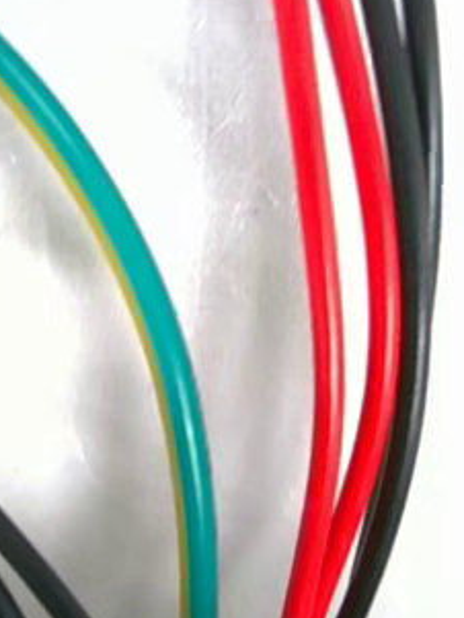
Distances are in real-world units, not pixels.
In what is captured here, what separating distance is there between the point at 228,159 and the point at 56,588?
4.7 cm

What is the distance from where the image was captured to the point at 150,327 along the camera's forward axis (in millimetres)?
78

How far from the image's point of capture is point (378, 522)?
8.3 cm

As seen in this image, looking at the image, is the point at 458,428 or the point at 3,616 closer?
the point at 3,616

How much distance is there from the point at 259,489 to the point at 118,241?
35 mm

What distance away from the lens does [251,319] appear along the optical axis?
9.1 centimetres

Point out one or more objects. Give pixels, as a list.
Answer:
- wire harness (337, 306)

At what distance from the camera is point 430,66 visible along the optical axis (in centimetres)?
8.2

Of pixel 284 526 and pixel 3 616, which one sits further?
pixel 284 526

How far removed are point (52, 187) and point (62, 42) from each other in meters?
0.014

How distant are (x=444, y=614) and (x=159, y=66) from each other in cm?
7.2

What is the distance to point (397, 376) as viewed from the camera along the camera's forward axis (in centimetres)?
8.1

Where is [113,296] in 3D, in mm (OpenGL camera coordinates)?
(-13, 1, -88)

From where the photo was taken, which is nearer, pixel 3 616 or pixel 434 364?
pixel 3 616

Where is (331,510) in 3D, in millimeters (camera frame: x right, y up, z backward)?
(10, -21, -83)

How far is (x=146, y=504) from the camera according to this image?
9.2 centimetres

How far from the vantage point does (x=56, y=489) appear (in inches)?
3.56

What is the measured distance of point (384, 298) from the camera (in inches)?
3.16
